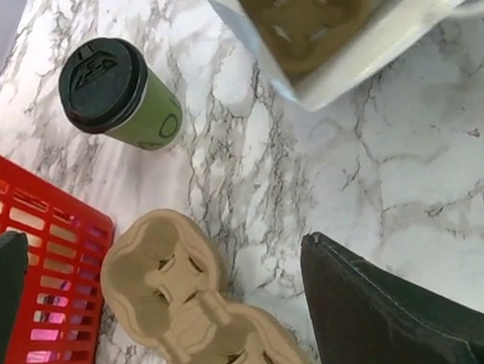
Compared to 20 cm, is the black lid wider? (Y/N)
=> N.
